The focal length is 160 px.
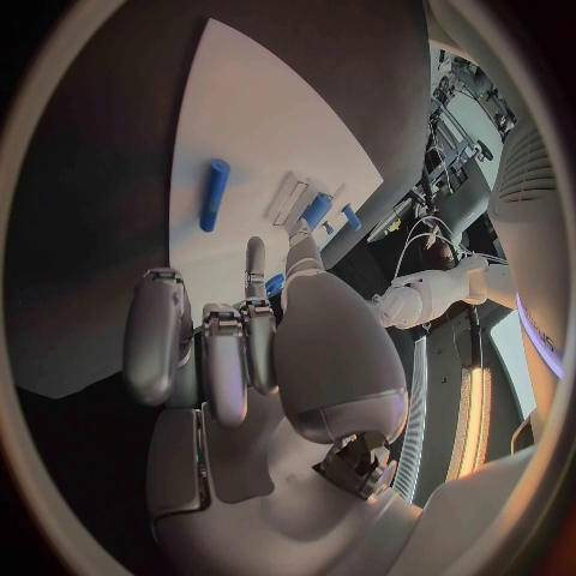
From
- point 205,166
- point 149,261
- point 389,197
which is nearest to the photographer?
point 205,166

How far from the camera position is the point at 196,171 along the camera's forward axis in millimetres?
93

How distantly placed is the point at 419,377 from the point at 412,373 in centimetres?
13.9

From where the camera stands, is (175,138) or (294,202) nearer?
(175,138)

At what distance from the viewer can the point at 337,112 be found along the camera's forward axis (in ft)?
0.369

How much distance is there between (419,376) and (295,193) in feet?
10.259

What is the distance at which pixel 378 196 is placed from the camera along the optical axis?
369 millimetres

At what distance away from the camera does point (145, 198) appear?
0.083 metres

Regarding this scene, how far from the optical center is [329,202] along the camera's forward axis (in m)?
0.186

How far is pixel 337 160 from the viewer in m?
0.169

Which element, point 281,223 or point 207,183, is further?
point 281,223

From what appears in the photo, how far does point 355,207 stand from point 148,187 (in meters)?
0.364

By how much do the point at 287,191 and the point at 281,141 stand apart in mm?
48

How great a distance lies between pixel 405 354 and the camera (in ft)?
6.876

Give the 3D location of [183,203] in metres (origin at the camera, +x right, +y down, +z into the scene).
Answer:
(-0.079, -0.053, 0.106)

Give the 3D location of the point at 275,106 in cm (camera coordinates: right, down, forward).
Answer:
(-0.6, -10.2, 8.6)

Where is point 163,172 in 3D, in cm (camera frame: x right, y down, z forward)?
(-8.0, -6.2, 8.0)

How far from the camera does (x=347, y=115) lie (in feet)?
0.396

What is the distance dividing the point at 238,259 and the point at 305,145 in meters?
0.149

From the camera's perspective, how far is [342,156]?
6.61 inches

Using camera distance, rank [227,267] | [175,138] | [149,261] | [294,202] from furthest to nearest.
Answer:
[227,267] → [294,202] → [149,261] → [175,138]

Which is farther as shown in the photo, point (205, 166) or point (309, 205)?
point (309, 205)

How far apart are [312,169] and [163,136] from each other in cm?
14.7
